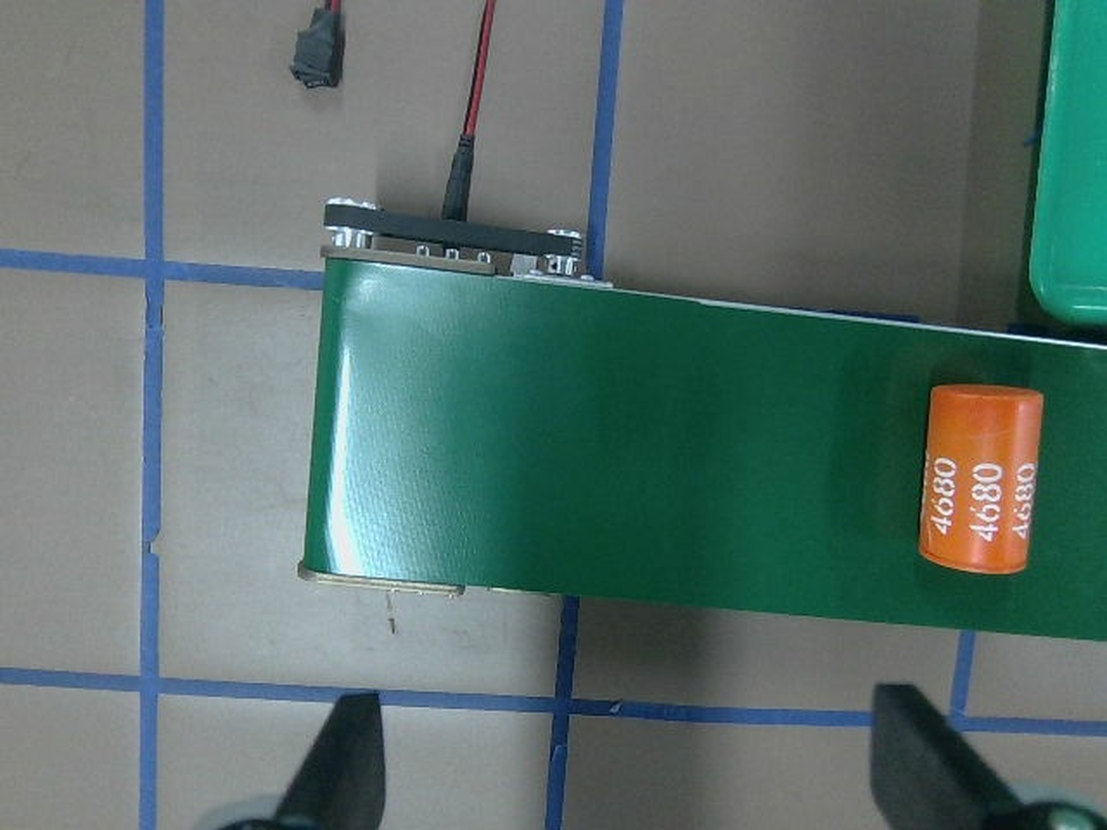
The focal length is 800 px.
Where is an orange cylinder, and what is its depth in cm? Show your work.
Pixel: (986, 427)
Edges: (971, 572), (988, 386)
Span in pixels = sqrt((988 - 971)^2 + (572 - 386)^2) = 187 px
Real span: about 8.5 cm
Distance = focal length * real span / span in pixels = 800 * 8.5 / 187 = 36.4 cm
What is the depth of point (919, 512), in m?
0.394
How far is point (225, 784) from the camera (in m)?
0.475
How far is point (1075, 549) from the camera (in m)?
0.400
